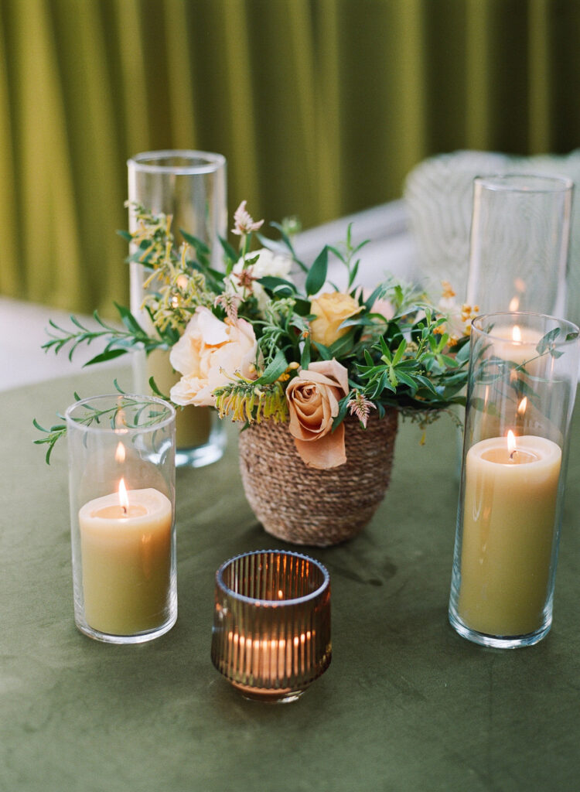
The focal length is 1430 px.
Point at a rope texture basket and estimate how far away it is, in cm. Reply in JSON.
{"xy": [315, 489], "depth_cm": 120.3}
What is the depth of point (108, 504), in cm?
108.7
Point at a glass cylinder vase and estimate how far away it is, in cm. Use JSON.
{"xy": [198, 220], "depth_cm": 140.7}
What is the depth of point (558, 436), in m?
1.075
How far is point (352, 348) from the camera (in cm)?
118.0
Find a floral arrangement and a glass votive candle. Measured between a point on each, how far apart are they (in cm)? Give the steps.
Floral arrangement: pixel (285, 334), depth: about 116.1 cm
Glass votive candle: pixel (122, 517), depth: about 107.6 cm
Offset in the image plane: about 18.7 cm
Depth offset = 116.1 - 107.6 = 8.5 cm
Distance = sqrt(offset in the image plane^2 + depth offset^2) = sqrt(18.7^2 + 8.5^2) = 20.5 cm
